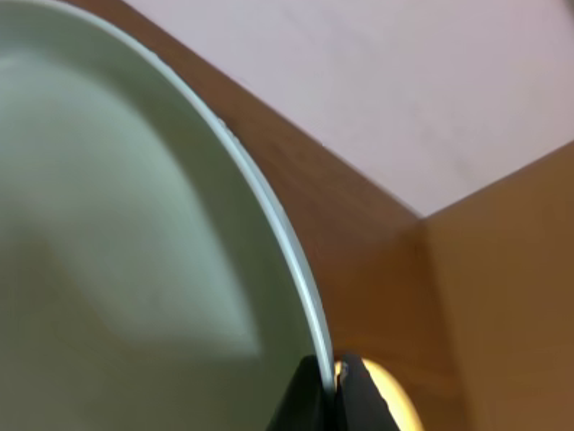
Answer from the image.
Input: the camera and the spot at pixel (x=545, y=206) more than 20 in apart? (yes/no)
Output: Yes.
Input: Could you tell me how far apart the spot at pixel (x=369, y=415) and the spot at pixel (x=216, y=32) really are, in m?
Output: 0.557 m.
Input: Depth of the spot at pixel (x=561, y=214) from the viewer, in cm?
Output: 71.2 cm.
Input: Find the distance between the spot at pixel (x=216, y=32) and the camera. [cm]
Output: 55.8 cm.
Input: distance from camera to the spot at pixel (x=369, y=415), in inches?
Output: 2.6 in.
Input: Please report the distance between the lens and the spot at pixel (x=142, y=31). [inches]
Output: 20.6 in.
